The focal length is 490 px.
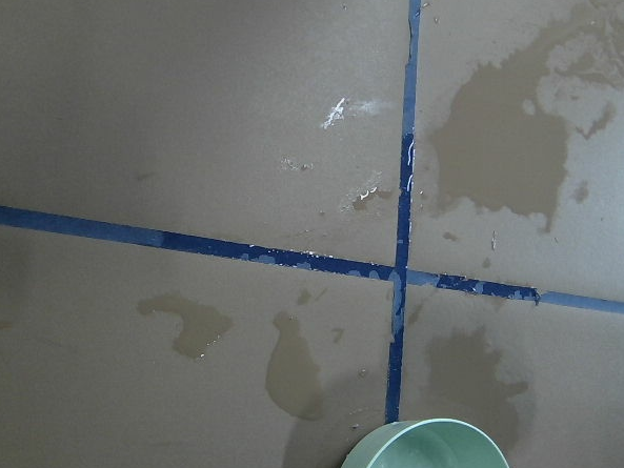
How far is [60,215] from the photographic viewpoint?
10.37 inches

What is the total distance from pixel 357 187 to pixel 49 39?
0.20 m

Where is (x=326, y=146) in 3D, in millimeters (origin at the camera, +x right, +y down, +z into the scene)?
(10, -59, 329)

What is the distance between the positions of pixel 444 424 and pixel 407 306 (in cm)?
7.9

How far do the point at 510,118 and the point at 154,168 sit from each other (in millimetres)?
282

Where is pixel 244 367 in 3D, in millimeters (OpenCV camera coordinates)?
(-40, 79, 289)

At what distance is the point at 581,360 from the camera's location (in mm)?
390

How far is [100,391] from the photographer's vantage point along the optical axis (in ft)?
0.85

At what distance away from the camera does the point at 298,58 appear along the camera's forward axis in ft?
1.08

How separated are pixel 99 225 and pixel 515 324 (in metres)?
0.30

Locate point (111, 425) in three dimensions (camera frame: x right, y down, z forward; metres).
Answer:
(-0.106, 0.102, 0.258)

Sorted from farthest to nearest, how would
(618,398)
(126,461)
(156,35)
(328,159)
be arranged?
(618,398) > (328,159) > (156,35) > (126,461)

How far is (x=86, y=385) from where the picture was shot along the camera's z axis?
25.7cm

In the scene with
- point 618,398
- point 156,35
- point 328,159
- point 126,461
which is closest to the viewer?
point 126,461

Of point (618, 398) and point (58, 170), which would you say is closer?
point (58, 170)

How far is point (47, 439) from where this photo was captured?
247 millimetres

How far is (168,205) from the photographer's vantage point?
11.22 inches

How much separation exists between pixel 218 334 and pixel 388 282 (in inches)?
4.74

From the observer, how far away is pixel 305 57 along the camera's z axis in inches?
13.09

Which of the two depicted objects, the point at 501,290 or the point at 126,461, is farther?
the point at 501,290

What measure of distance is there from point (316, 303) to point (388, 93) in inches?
6.35

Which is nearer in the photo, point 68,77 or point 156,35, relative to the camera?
point 68,77

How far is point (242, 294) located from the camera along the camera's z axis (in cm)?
29.4
